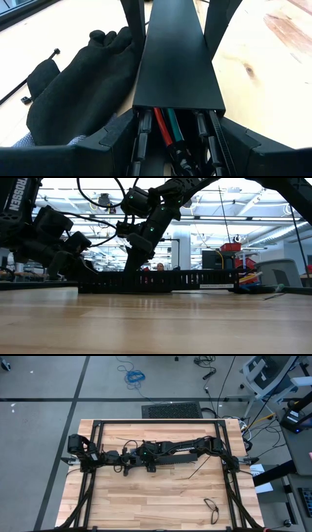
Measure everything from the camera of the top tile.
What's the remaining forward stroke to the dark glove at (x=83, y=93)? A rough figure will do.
0.04 m
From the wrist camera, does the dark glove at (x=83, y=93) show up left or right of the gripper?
left
